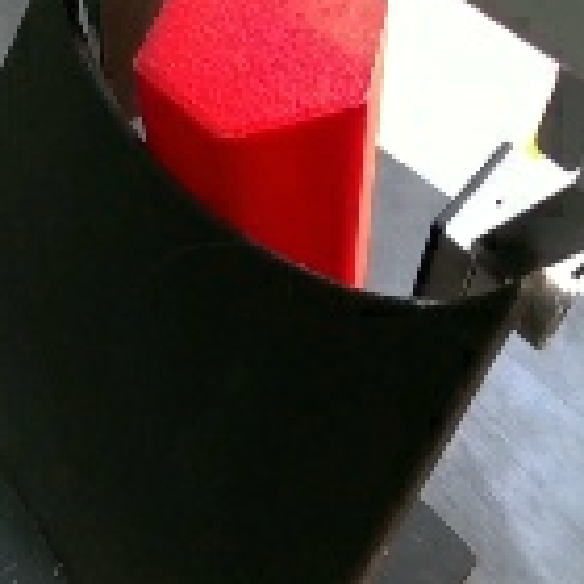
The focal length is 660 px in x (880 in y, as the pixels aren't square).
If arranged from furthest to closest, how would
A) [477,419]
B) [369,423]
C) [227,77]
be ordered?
[477,419] > [227,77] > [369,423]

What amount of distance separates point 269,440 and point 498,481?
261mm

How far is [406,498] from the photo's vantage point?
9.5 cm

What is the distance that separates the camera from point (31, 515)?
0.122m

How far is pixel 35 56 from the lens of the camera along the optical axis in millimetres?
144

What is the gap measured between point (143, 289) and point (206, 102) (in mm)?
28

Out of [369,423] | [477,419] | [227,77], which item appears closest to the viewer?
[369,423]

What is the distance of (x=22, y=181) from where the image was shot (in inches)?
5.47

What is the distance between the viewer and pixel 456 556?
0.183 metres

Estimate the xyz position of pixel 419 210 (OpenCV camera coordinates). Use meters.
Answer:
(0.086, -0.041, 0.464)

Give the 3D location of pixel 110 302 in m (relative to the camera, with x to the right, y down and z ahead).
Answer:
(-0.035, 0.001, 0.123)

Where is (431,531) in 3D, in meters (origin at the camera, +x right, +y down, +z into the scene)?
(0.039, 0.051, 0.187)

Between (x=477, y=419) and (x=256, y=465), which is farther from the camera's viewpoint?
(x=477, y=419)

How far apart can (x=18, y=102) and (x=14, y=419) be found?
2.14 inches

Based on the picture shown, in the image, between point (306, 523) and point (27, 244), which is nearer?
point (306, 523)

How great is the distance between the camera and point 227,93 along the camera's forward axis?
0.119 m

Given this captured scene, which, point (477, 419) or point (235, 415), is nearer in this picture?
point (235, 415)

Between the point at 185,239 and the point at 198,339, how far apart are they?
0.047 feet

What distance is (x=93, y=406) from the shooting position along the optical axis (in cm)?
12.1

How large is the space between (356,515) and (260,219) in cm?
4.7

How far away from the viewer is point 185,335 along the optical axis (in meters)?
0.114

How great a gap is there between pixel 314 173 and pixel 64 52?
0.198 feet

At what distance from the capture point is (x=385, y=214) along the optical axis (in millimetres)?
458
